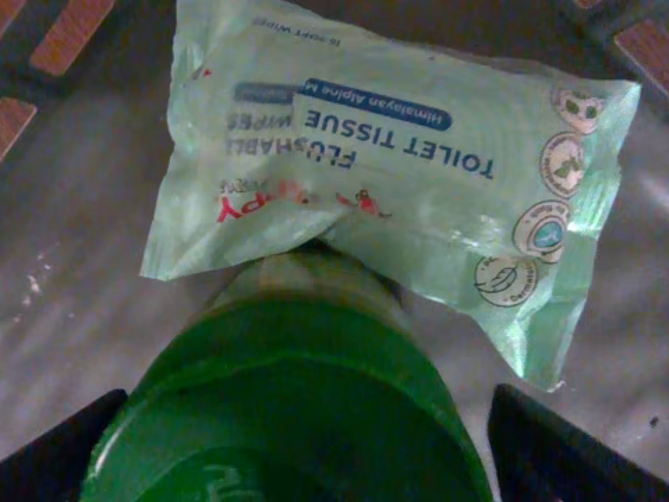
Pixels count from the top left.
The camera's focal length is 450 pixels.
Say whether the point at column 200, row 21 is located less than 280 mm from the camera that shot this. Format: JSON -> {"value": true}
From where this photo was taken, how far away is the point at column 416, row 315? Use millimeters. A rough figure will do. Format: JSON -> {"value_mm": 152}
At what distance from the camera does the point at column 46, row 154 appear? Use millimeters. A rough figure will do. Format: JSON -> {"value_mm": 138}
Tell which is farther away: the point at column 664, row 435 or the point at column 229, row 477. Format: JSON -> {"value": "point at column 664, row 435"}
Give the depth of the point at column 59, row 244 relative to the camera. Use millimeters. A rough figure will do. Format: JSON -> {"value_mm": 144}
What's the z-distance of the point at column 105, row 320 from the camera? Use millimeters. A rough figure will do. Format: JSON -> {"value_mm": 149}
